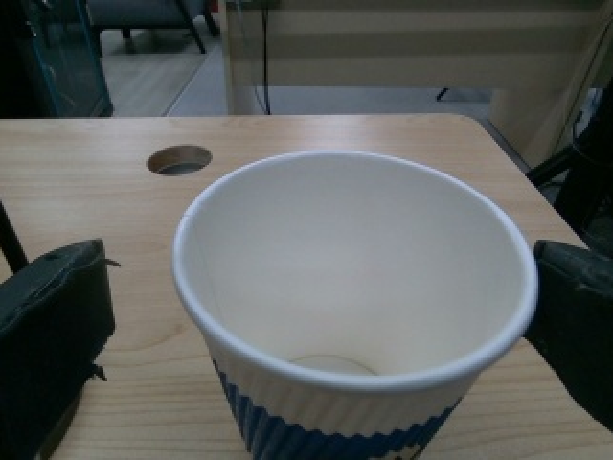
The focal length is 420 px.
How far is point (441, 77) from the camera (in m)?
1.40
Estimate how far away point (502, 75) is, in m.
1.39
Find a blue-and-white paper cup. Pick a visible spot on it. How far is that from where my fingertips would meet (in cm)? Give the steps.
Where the fingertips would meet: pixel (313, 253), depth ≈ 11.2 cm
Blue-and-white paper cup: pixel (355, 317), depth ≈ 15.4 cm
Ahead = object depth - fingertip depth = 15.4 - 11.2 = 4.2 cm
Right of the fingertips ≈ 1.9 cm
Down from the fingertips ≈ 2.6 cm
Straight-line distance = √(ahead² + right² + down²) = √(4.2² + 1.9² + 2.6²) = 5.3 cm
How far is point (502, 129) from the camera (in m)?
1.84
